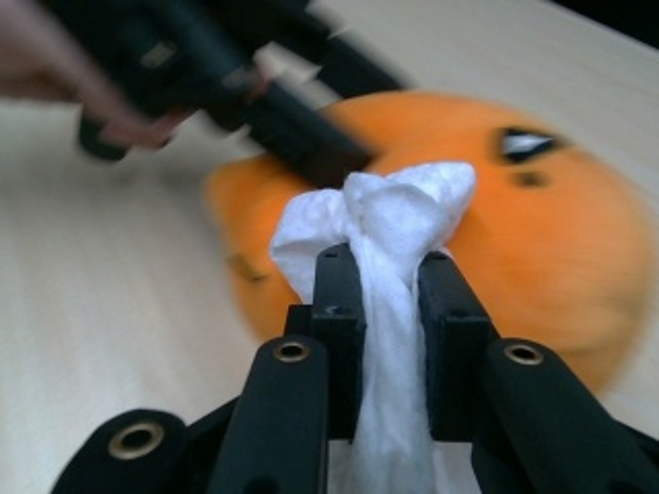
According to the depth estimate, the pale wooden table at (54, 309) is 0.19 m from the camera.
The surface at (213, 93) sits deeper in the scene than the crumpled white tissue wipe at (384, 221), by 0.03 m.
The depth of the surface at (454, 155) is 0.13 m.
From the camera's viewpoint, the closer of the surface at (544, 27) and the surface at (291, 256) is the surface at (291, 256).
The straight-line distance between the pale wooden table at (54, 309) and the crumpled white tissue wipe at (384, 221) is 0.16 m.
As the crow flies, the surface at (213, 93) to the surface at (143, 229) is 0.12 m.
